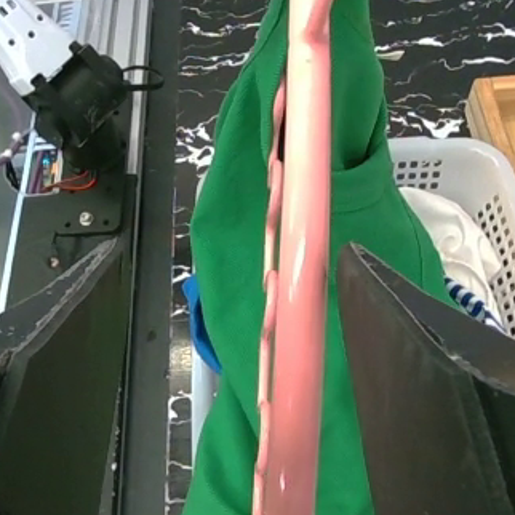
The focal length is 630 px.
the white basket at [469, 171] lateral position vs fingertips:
20.5 cm right
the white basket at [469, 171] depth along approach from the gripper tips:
26.8 cm
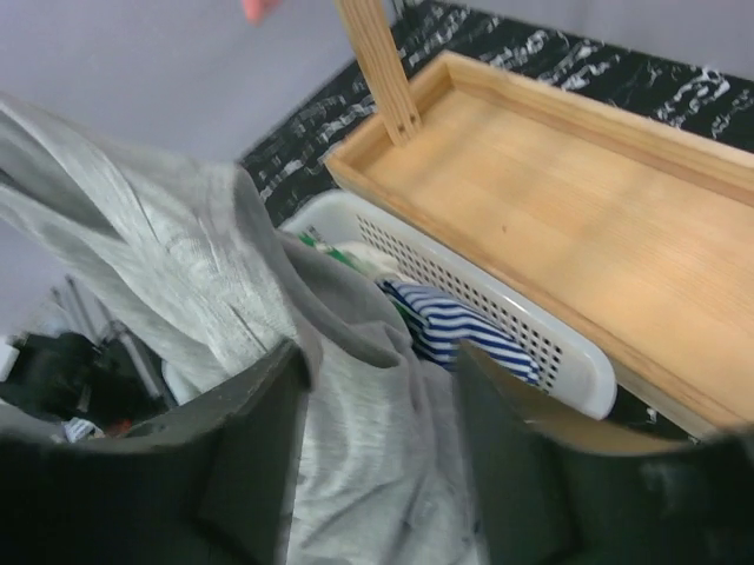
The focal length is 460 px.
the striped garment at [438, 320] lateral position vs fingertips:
4.8 cm right
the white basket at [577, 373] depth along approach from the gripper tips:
9.0 cm
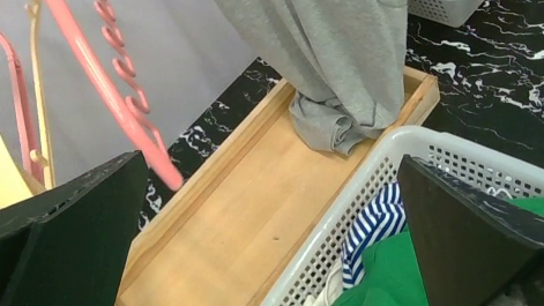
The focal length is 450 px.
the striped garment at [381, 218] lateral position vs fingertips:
11.6 cm right
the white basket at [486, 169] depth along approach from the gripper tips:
19.5 cm
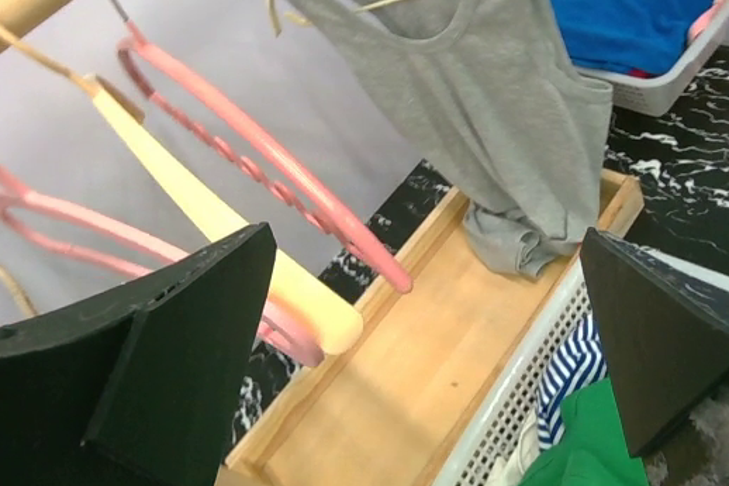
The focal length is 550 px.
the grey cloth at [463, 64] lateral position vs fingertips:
3.0 cm right
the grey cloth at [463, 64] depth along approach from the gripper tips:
35.2 cm
